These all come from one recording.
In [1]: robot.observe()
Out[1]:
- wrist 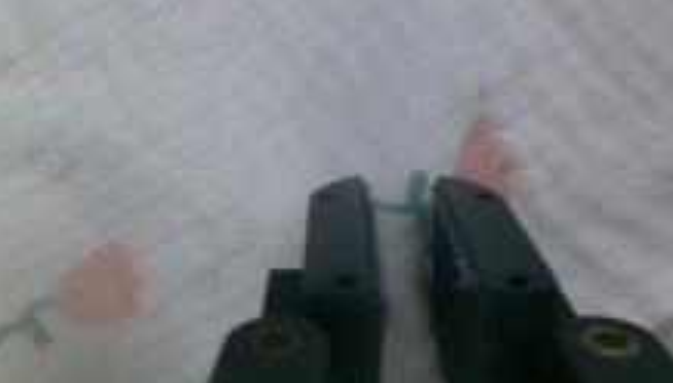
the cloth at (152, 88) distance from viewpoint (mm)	112
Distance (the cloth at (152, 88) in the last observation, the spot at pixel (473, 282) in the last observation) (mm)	65
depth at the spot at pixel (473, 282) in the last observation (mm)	75
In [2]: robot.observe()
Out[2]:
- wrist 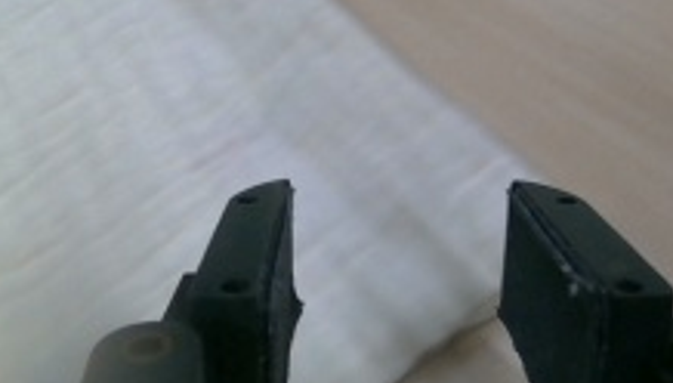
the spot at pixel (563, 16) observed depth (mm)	175
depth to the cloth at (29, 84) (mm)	192
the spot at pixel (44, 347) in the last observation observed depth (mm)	149
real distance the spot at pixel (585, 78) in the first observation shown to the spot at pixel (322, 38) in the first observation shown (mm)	44
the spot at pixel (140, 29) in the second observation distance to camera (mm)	197
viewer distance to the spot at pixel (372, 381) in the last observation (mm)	134
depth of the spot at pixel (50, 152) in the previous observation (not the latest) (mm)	104
